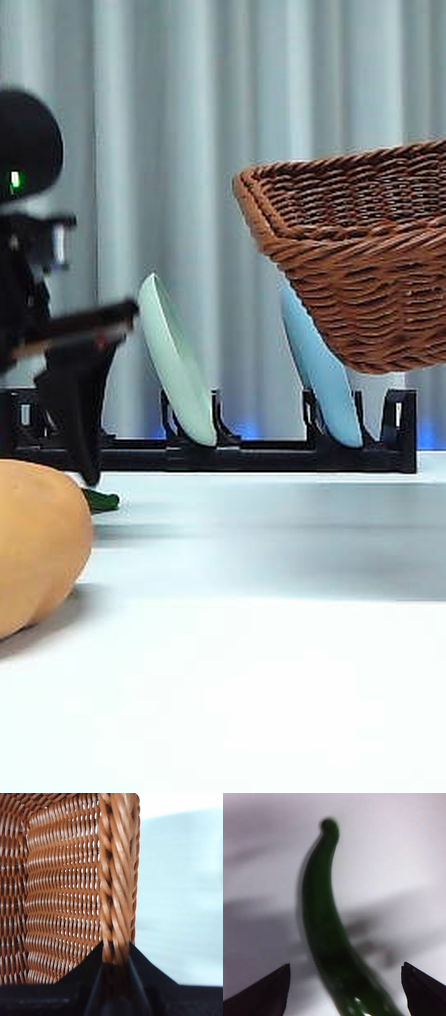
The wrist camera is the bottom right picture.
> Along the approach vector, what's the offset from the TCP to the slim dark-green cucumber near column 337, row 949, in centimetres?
1.8 centimetres
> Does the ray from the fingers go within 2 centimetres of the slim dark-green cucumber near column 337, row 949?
yes
